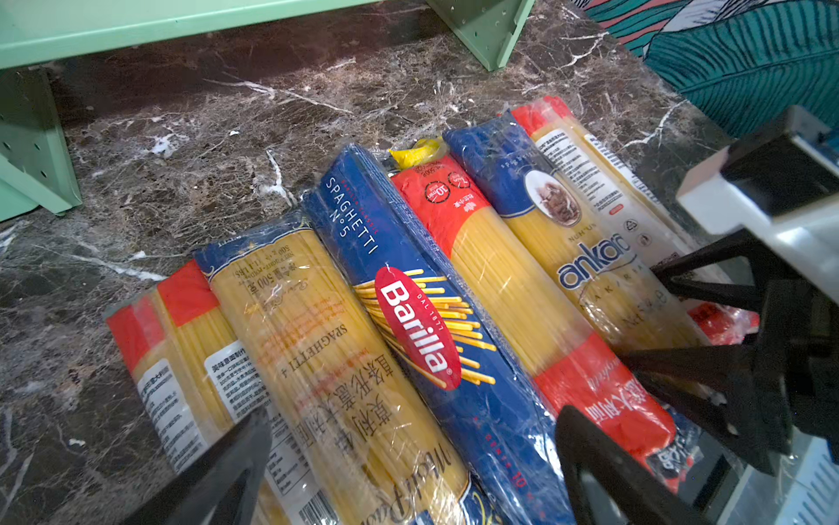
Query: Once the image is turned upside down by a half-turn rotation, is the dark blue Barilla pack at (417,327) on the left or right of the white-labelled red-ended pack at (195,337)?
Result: Left.
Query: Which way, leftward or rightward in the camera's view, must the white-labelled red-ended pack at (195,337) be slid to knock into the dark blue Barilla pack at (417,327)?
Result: Rightward.
